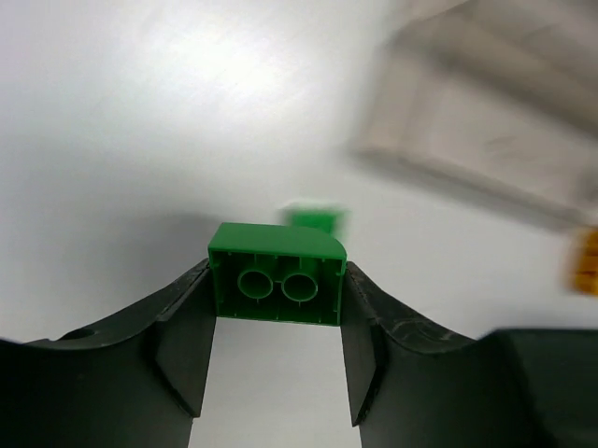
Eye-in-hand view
Find the distance between the small green studded plastic brick @ (277,273) and the camera.
A) 1.4 inches
B) 2.7 inches
C) 9.9 inches
D) 5.2 inches
Answer: D
Would the small green studded plastic brick @ (277,273) make it through a 3 inches-wide passage?
A) Yes
B) No
Answer: A
